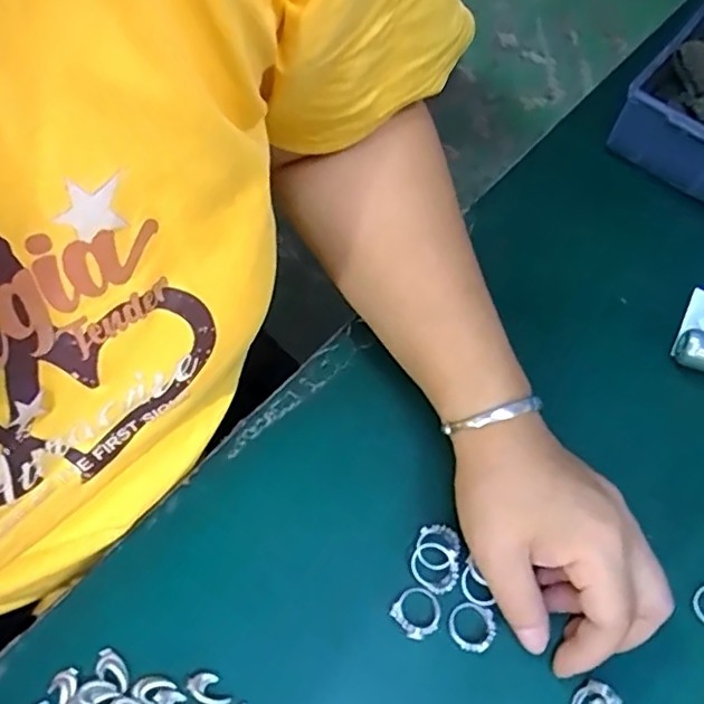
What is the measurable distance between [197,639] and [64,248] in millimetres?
201

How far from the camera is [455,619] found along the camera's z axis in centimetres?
31.7

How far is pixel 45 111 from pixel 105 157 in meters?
0.02

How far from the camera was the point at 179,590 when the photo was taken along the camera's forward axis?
0.32m

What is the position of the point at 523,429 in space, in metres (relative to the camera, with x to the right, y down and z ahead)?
(0.082, 0.037, 0.308)

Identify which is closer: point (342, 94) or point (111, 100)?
point (111, 100)

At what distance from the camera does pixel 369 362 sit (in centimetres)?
38.0

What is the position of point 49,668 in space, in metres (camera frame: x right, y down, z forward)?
(-0.140, 0.147, 0.299)

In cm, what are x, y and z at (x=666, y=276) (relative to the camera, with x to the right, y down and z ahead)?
(24.7, -5.9, 50.7)

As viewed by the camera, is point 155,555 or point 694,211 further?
point 694,211

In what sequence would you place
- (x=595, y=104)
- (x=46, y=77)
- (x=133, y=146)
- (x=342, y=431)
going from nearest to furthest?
(x=46, y=77)
(x=133, y=146)
(x=342, y=431)
(x=595, y=104)

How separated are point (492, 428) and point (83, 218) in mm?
200

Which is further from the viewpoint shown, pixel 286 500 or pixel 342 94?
pixel 286 500

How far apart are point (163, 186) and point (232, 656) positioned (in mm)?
221

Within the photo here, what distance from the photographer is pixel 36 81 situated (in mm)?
165

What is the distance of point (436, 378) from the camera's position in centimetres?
33.1

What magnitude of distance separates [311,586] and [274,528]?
0.113 ft

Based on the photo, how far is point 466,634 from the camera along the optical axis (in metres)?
0.31

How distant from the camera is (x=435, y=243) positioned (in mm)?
323

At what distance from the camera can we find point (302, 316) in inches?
22.09

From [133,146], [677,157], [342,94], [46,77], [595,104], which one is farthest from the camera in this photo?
[595,104]

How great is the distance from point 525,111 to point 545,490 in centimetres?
174.9

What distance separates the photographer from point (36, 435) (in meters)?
0.23
